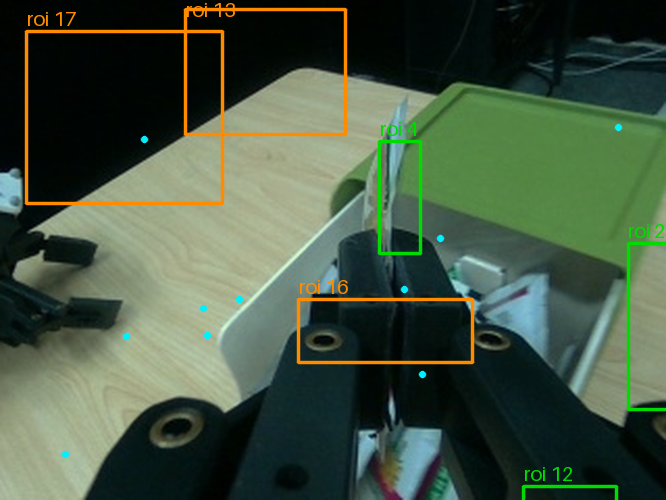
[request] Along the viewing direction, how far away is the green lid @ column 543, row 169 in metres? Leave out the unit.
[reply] 0.229
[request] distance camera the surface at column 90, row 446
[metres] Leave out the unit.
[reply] 0.294
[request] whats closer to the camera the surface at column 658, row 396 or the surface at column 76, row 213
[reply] surface at column 658, row 396
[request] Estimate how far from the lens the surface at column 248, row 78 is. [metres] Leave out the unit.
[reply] 1.200
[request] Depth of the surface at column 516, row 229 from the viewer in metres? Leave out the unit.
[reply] 0.194
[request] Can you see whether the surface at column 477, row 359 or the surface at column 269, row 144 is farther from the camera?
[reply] surface at column 269, row 144
